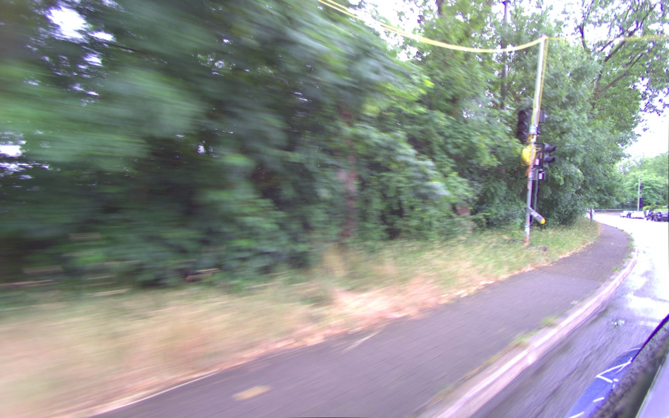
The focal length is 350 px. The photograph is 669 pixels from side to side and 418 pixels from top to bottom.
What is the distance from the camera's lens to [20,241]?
177 inches

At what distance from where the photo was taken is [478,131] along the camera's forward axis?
854 centimetres

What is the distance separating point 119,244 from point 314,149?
330cm

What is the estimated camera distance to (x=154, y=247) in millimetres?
3968

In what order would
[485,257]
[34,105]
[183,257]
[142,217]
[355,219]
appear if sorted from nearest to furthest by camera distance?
[34,105], [142,217], [183,257], [355,219], [485,257]

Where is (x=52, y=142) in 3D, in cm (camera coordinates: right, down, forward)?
(-182, -39, 226)

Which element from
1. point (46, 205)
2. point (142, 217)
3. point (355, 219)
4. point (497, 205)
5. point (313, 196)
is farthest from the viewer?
point (497, 205)

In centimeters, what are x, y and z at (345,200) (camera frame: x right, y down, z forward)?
(31, -8, 686)

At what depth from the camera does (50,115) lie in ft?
7.53

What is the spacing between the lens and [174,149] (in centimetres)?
540

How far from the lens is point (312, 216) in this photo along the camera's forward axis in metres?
5.58

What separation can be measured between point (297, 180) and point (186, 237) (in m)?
1.97

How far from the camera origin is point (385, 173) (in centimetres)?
710

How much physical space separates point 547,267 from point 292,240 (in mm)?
6070

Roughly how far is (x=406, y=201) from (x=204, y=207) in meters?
4.47

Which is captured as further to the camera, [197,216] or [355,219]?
[355,219]

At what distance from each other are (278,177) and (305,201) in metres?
0.65

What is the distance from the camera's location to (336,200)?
6.14 m

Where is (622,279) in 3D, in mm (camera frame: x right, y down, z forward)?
(5969, 1474, 7061)

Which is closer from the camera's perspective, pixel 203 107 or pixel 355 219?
pixel 203 107

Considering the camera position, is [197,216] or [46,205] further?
[197,216]

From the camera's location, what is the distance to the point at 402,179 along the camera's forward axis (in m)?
6.91

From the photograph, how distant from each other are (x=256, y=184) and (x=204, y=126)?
2.19 metres
